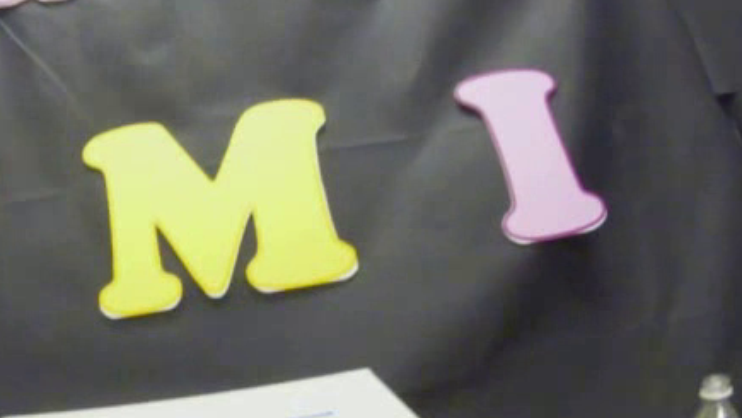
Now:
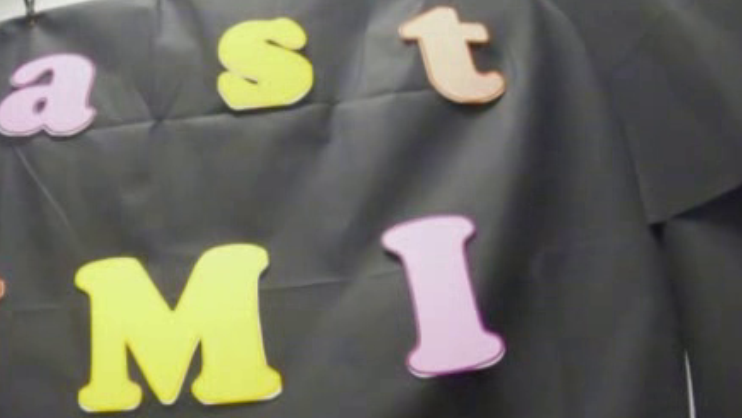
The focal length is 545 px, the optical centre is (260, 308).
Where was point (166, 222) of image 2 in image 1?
[193, 81]
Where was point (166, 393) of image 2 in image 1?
[213, 283]
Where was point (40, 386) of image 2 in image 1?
[47, 293]
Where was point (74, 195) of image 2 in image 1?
[74, 60]
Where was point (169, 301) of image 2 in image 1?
[207, 169]
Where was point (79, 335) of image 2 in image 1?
[93, 223]
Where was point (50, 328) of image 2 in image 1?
[54, 219]
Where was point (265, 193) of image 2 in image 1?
[311, 46]
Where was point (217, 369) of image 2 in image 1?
[276, 247]
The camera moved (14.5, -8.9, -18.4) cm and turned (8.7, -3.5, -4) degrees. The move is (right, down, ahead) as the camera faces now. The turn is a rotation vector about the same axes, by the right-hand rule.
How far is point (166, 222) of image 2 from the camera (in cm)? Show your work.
Same point in image 1: (193, 81)
Lens distortion: too large to triangulate
Estimated depth ≈ 97.8 cm
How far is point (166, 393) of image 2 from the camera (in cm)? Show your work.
Same point in image 1: (213, 283)
Lens distortion: too large to triangulate
Estimated depth ≈ 91.0 cm
